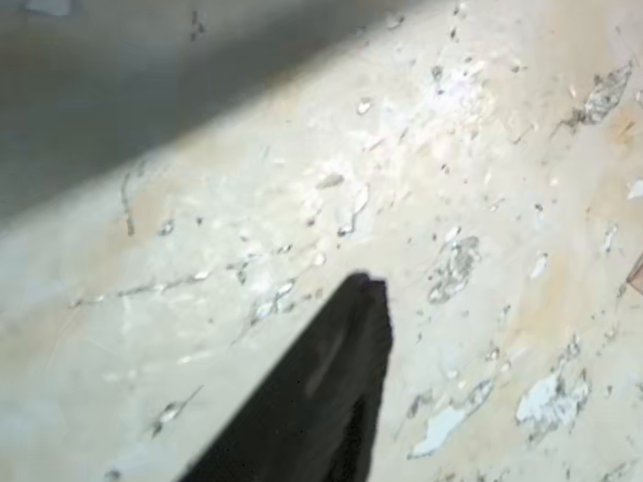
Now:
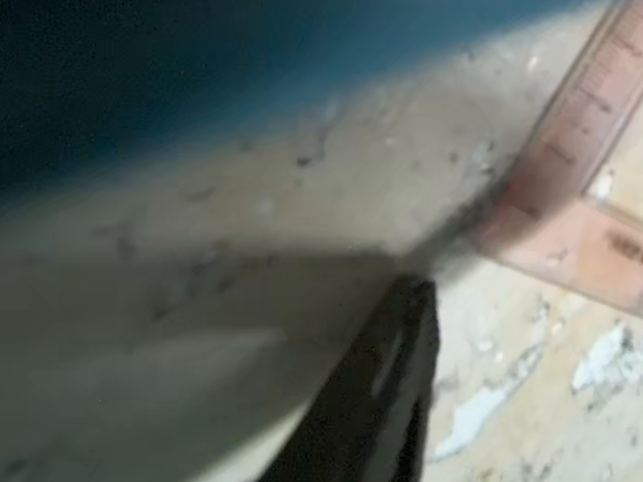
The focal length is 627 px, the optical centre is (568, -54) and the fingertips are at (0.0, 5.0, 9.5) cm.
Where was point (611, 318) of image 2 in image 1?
[548, 367]
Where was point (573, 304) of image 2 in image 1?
[517, 351]
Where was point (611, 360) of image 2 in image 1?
[548, 401]
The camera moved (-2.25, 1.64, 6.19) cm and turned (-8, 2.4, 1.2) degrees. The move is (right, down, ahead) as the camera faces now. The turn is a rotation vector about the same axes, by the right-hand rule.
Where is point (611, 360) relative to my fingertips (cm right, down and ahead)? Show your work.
In image 1: (548, 401)
Lens distortion: small
Corrected for the turn = (548, 401) rotated by (8, -2.4, -1.2) degrees = (532, 280)
Shift in y = 280 − 360 = -80 px
Pixels from centre = 280 − (-54) = 334 px
Depth = (focal length × move down − pixels from centre × move ahead) ÷ shift = (627 × 1.64 − 334 × 6.19) ÷ (-80) = (1028.28 − 2067.46) ÷ (-80) = -1039.18 ÷ (-80) = 13.0 cm
Right of the camera ≈ 0.9 cm
Down from the camera ≈ 8.0 cm
Offset = (right, down, depth) − fingertips = (0.9, 8.0, 13.0) − (0.0, 5.0, 9.5) = (0.9, 3.0, 3.5) cm
Between the fingers? no
